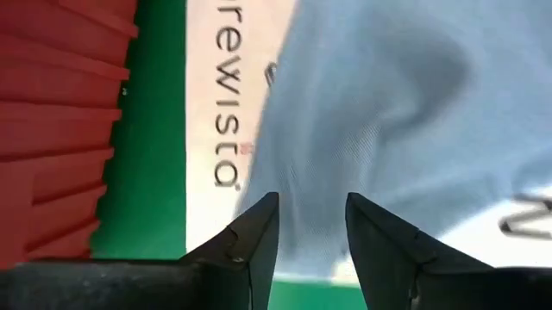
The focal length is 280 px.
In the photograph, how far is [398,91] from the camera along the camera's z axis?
18.7 centimetres

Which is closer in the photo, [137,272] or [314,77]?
[137,272]

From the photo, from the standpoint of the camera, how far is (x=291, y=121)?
0.20 meters

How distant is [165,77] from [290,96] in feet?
0.34

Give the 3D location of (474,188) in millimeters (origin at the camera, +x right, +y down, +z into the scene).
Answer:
(132, 20, 186)

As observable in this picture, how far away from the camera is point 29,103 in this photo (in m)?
0.14

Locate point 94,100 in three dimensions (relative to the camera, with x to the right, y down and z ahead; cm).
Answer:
(-12.5, -3.9, 18.9)

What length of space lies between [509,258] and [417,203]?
0.07 m

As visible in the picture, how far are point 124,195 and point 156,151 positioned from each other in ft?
0.17

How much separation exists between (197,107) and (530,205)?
24.7 cm

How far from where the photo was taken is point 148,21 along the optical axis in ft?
0.71

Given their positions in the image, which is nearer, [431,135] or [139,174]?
[431,135]

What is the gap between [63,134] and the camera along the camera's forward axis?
6.81 inches

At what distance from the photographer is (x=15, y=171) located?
148 millimetres

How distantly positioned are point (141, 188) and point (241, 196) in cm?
8.8

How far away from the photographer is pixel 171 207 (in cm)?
23.5

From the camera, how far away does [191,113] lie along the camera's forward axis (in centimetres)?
22.1

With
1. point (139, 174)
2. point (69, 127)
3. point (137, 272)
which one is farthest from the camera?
point (139, 174)

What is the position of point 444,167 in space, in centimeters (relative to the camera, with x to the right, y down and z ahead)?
(11.0, 0.6, 18.3)

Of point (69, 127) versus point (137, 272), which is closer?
point (137, 272)

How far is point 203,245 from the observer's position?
2.57 inches

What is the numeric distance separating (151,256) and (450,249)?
24.6cm

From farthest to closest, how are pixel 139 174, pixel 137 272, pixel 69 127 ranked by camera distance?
1. pixel 139 174
2. pixel 69 127
3. pixel 137 272
